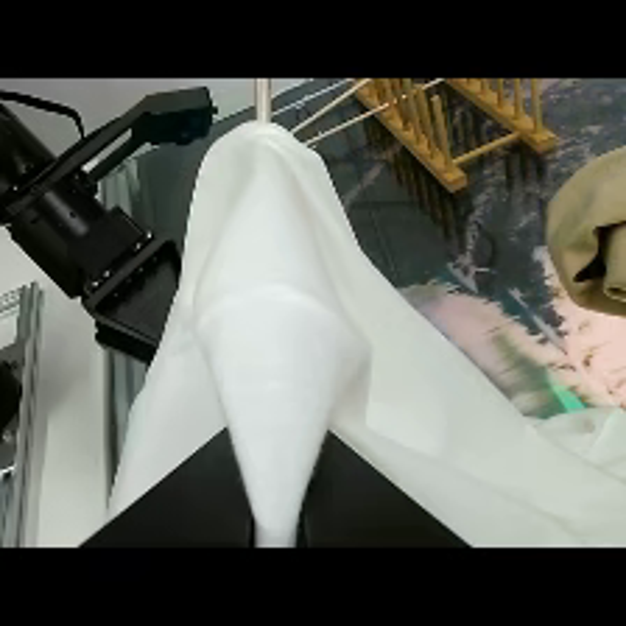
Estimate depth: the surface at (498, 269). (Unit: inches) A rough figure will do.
23 in
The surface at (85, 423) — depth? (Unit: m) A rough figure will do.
0.61 m
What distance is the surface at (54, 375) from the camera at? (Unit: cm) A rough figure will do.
68 cm
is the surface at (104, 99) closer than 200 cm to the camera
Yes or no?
yes
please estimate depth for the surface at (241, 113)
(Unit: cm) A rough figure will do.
101 cm
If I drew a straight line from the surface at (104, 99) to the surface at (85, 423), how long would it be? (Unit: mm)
594 mm
